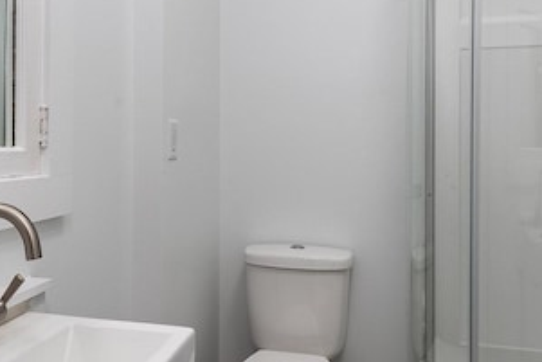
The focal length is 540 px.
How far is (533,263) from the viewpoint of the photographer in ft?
4.65

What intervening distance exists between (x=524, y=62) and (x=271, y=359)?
1145 mm

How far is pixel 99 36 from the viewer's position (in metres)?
1.36

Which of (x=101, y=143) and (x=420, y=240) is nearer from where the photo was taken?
(x=101, y=143)

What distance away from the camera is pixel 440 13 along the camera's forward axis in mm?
1549

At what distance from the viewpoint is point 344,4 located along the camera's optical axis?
2011 mm

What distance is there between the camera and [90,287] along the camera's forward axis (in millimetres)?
1375

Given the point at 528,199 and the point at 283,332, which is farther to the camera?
the point at 283,332

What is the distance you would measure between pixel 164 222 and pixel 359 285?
2.79ft

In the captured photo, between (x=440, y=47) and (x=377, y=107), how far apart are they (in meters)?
0.48

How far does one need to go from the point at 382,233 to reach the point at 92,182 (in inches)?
43.8

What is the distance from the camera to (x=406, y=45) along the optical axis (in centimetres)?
199

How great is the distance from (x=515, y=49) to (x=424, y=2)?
0.38 metres

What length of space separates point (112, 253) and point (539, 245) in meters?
1.09

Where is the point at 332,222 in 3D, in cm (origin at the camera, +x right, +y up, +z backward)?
(22, -15, -208)

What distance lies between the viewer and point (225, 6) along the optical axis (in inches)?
82.4

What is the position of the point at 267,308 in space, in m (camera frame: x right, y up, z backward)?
(-0.02, -0.44, -1.94)

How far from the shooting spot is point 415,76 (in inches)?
69.3

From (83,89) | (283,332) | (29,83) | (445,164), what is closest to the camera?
(29,83)

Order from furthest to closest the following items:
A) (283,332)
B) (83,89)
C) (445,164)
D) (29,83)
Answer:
(283,332)
(445,164)
(83,89)
(29,83)

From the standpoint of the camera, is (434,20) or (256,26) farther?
(256,26)

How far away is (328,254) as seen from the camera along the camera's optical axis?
1954mm

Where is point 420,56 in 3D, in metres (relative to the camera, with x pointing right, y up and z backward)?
(0.45, 0.38, -1.68)
